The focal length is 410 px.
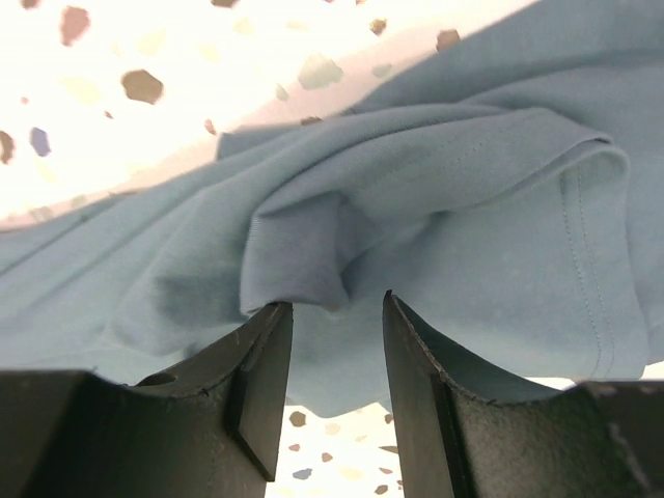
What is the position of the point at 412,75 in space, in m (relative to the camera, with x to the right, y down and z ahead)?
(0.031, -0.077, 0.173)

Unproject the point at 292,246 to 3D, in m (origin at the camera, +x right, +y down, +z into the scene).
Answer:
(-0.019, -0.004, 0.159)

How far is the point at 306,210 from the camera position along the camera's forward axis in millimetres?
165

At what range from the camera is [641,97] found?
16.4 centimetres

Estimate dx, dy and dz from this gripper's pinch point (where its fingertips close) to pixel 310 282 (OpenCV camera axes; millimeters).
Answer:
(-10, -7, 8)

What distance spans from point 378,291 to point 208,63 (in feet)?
0.42

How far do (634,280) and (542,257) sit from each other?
54 mm

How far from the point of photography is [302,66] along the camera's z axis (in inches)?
7.08

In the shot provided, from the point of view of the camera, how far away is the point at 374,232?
184 millimetres

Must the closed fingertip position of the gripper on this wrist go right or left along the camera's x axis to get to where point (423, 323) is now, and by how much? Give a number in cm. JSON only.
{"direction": "right", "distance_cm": 2.4}

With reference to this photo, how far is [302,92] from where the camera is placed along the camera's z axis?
18.5cm

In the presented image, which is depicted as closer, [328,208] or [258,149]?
[328,208]

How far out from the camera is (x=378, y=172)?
164 mm

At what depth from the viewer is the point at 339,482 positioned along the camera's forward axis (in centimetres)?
31.1

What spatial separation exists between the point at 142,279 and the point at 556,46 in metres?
0.19

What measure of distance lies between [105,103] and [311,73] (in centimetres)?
10.5

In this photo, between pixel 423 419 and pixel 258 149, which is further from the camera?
pixel 258 149

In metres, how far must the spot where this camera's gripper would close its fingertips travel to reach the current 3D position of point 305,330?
0.04

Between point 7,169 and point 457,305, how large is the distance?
0.25 meters

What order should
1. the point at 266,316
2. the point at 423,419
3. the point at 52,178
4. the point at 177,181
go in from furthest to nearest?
the point at 52,178, the point at 177,181, the point at 266,316, the point at 423,419

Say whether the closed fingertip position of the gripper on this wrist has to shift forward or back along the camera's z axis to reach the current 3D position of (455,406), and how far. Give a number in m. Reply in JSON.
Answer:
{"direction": "back", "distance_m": 0.090}

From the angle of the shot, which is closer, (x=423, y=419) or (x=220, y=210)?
(x=423, y=419)

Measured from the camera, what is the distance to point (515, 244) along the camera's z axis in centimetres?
18.1

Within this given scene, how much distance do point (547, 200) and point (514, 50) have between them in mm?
64

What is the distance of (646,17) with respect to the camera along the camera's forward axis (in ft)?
0.51

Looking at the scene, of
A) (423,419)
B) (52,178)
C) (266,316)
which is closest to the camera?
(423,419)

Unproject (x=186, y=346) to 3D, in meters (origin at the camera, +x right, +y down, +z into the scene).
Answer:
(-0.069, 0.041, 0.183)
